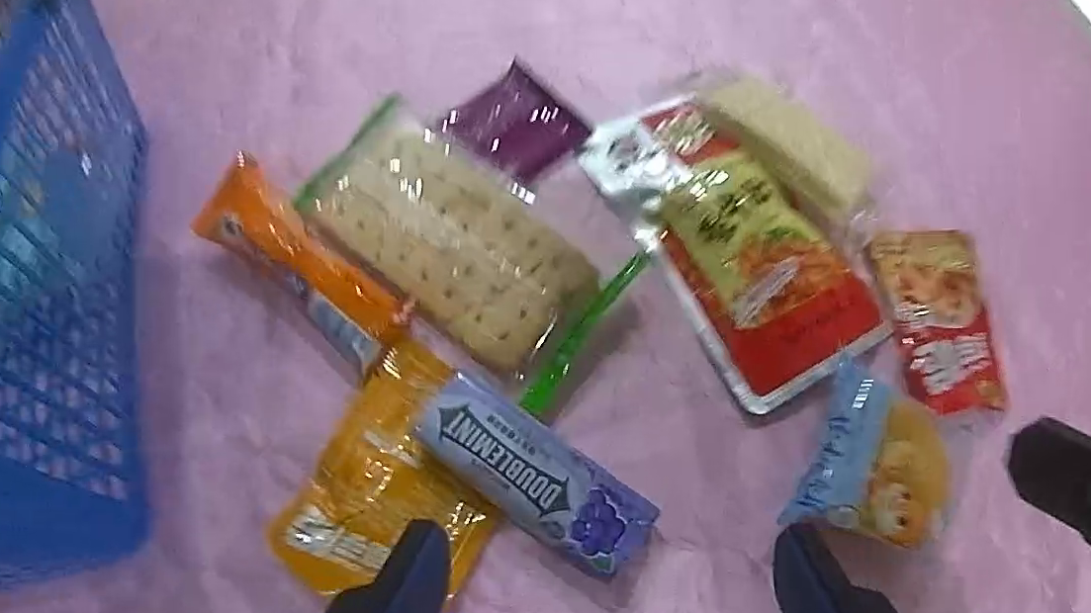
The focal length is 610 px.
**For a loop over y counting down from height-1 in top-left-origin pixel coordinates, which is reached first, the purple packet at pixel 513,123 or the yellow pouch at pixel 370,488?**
the yellow pouch

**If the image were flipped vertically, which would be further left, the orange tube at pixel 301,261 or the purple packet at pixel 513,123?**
the orange tube

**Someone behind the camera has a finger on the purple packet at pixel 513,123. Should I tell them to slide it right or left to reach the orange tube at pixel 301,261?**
left

